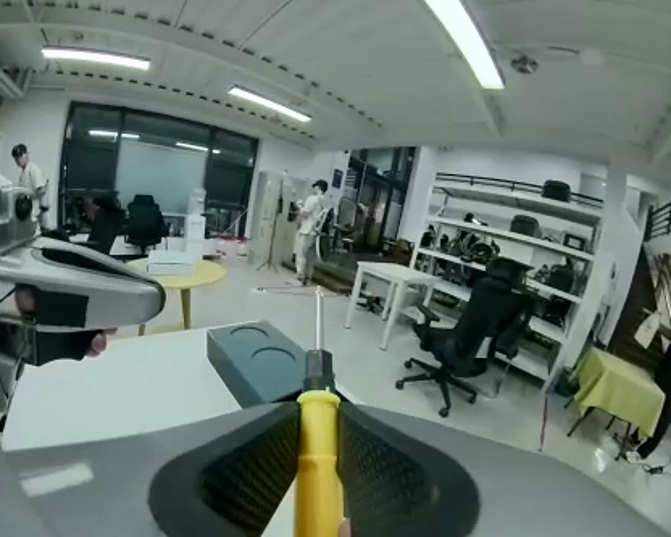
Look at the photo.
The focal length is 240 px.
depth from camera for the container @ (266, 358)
42.1 centimeters
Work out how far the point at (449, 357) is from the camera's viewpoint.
147.9 centimeters
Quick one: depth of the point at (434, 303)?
339.3 centimeters
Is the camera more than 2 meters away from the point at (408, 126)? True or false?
True
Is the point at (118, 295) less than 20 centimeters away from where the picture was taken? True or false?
True
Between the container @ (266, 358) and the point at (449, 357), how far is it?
144.0 centimeters
